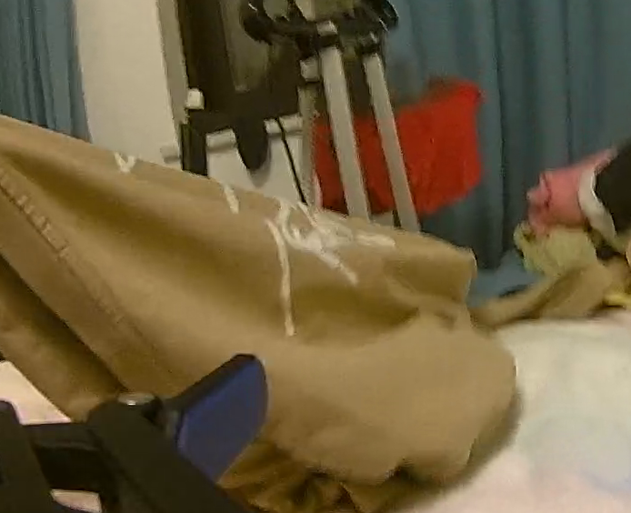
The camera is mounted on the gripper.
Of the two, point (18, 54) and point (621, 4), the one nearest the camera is point (621, 4).
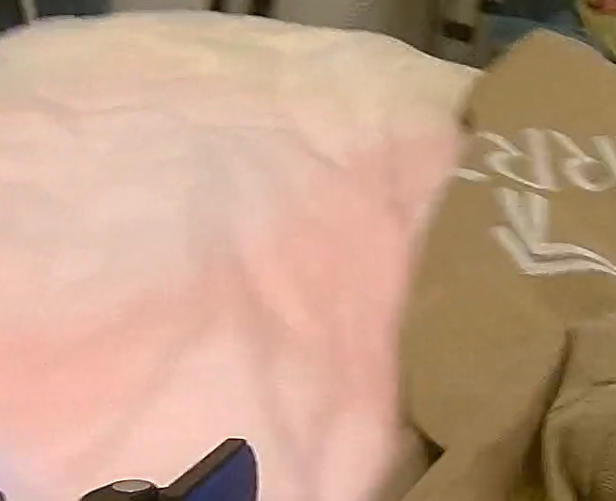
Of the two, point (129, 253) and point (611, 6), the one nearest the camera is point (129, 253).
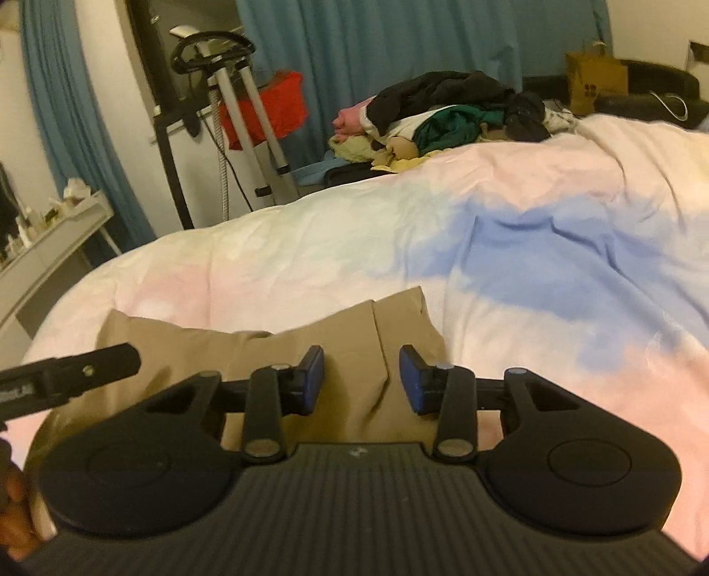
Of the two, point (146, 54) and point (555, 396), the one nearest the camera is point (555, 396).
